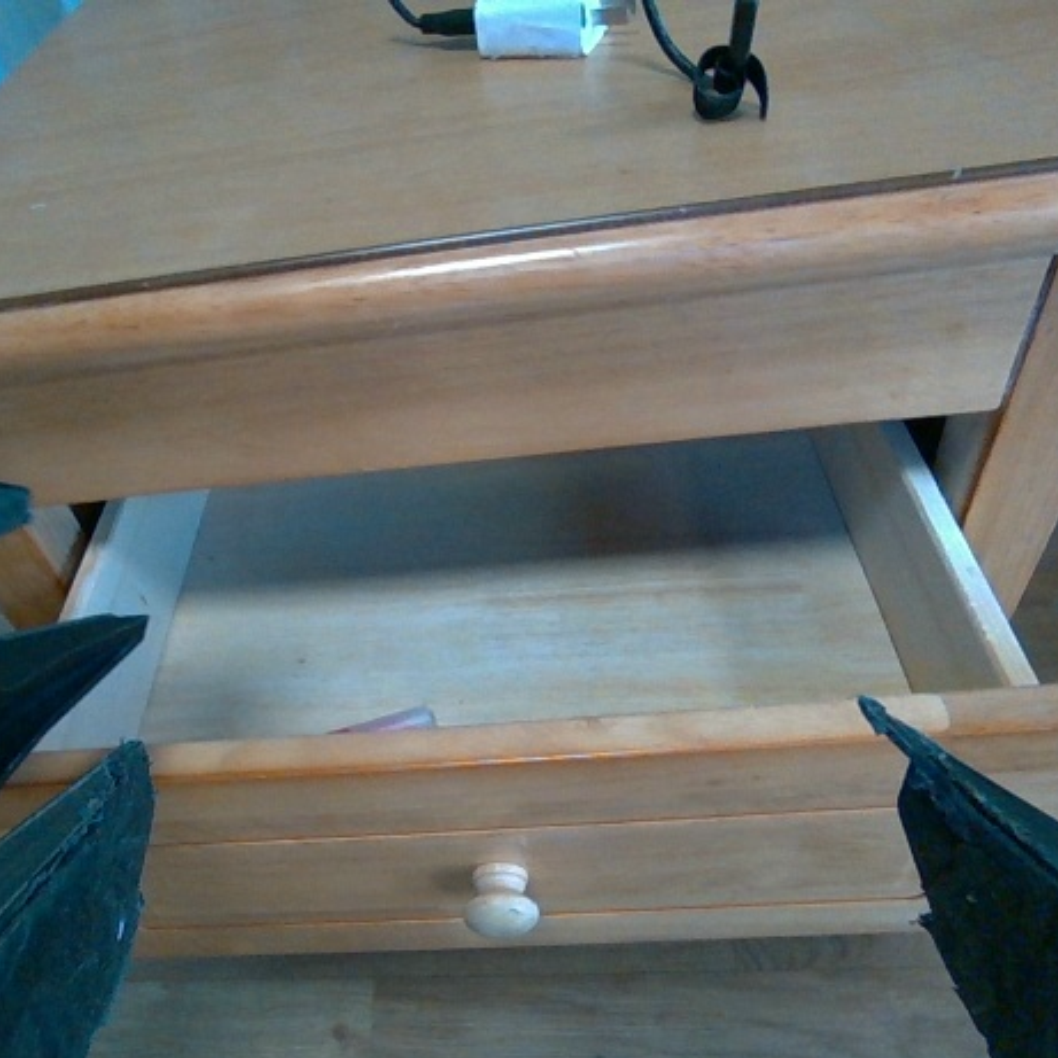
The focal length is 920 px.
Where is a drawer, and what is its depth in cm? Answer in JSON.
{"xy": [643, 632], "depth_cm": 41.9}
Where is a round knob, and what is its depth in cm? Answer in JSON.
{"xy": [501, 912], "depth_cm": 29.4}
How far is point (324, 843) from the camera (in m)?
0.300
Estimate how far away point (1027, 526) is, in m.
0.361
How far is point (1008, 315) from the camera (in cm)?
29.0
